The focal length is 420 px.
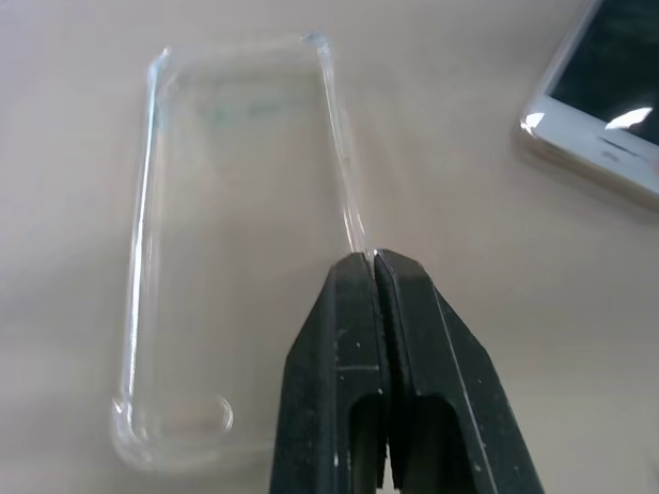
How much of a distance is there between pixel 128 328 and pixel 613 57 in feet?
0.603

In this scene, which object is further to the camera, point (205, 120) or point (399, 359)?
point (205, 120)

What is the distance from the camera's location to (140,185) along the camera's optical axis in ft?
0.448

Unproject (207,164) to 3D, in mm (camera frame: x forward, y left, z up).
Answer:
(137, 39, 27)

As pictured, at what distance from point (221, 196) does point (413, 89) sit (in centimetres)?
7.6

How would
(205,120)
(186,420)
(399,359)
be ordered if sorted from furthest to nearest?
(205,120) > (186,420) > (399,359)

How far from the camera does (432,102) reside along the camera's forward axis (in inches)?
5.74

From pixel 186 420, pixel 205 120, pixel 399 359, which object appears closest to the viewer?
pixel 399 359

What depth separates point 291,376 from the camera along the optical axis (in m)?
0.060

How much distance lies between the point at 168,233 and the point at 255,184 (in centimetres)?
3.1

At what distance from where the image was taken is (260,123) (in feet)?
0.463

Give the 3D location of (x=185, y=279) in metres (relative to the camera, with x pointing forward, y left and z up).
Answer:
(0.123, 0.042, -0.009)

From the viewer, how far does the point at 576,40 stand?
0.151 metres

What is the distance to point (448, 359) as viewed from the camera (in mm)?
61

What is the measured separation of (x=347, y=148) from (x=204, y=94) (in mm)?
55

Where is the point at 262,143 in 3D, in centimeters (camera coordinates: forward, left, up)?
(13.8, 2.2, 3.4)

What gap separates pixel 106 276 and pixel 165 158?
42 millimetres

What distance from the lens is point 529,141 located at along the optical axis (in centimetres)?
14.1

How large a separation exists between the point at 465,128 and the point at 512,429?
0.112 m

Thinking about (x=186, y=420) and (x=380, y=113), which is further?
(x=380, y=113)

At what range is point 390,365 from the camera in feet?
0.206

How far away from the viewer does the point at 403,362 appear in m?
0.061
